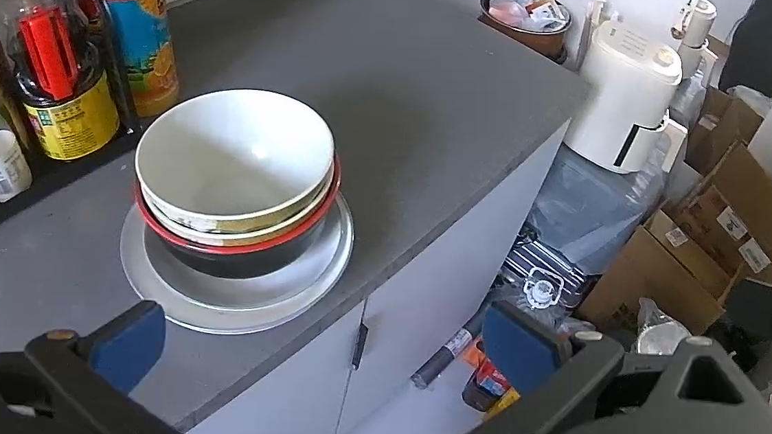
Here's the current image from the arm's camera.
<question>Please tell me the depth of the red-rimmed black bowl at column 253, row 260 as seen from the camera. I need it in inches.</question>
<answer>approximately 14.9 inches</answer>
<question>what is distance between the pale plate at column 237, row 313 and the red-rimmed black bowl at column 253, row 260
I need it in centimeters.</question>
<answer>approximately 5.0 centimeters</answer>
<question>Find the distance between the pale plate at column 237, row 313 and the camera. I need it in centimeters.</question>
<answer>approximately 39.3 centimeters</answer>
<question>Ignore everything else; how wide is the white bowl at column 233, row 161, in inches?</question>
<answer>approximately 6.1 inches</answer>
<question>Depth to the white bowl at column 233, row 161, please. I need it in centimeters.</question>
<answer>approximately 45.7 centimeters</answer>
